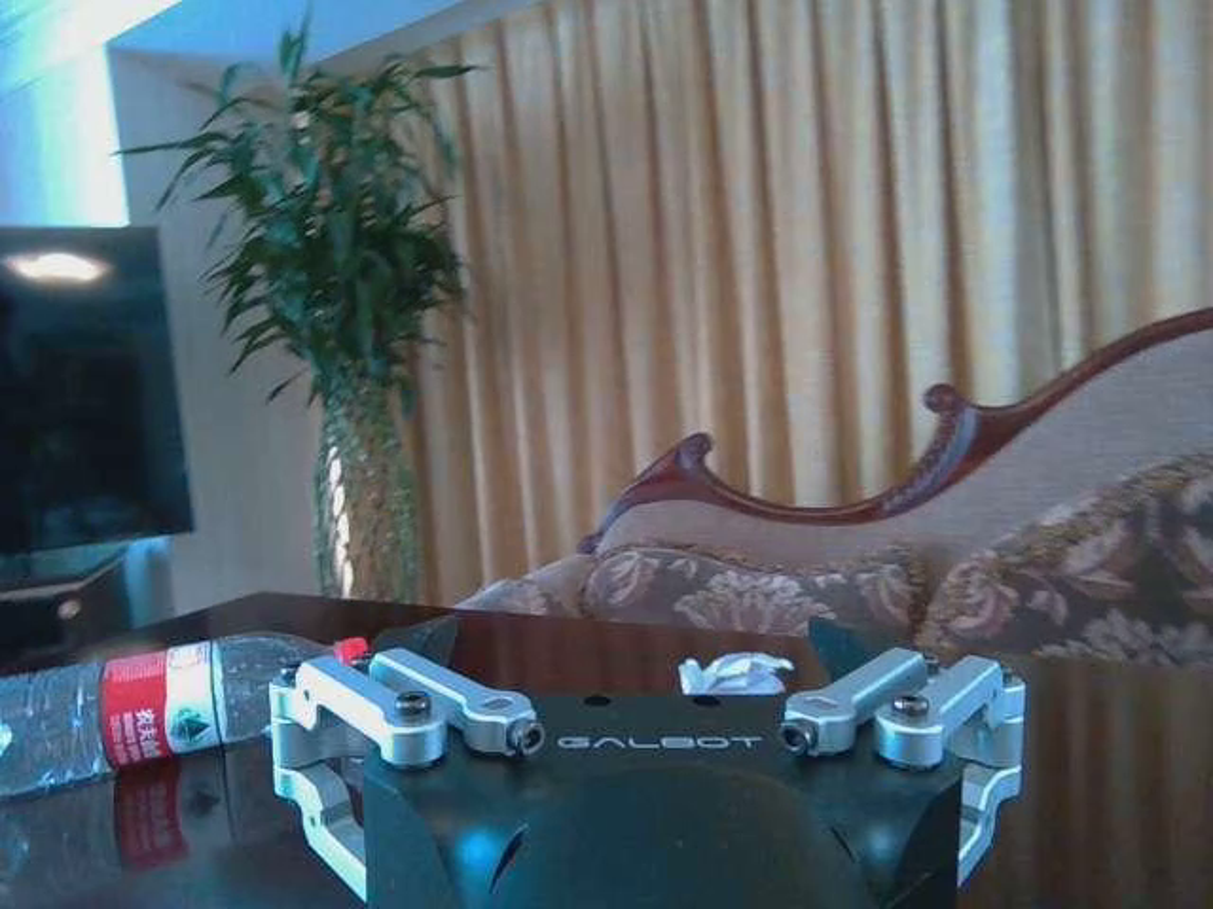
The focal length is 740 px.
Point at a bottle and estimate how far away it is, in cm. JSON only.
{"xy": [86, 720], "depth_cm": 40.0}
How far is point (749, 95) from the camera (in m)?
2.197
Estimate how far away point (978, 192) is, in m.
1.912
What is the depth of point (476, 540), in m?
2.828
